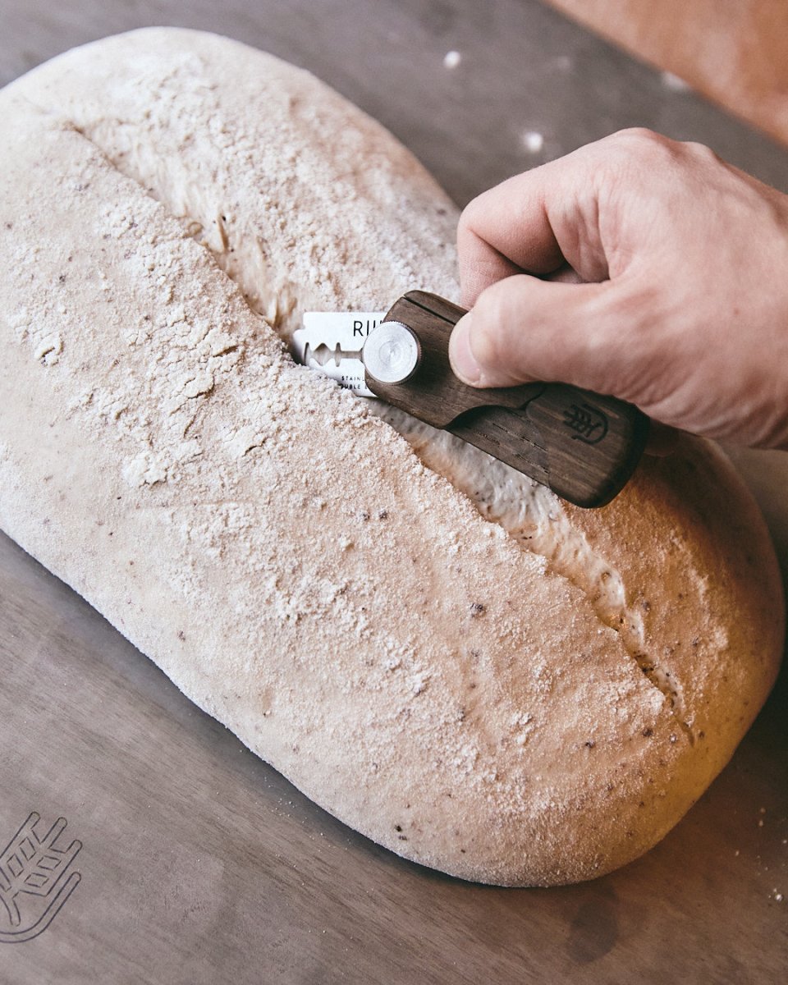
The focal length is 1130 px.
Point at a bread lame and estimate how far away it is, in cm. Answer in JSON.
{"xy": [478, 418], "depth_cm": 31.1}
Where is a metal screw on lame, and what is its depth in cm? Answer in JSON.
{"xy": [391, 353], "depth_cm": 30.9}
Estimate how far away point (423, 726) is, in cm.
31.0
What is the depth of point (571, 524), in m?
0.322
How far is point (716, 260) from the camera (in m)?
0.277
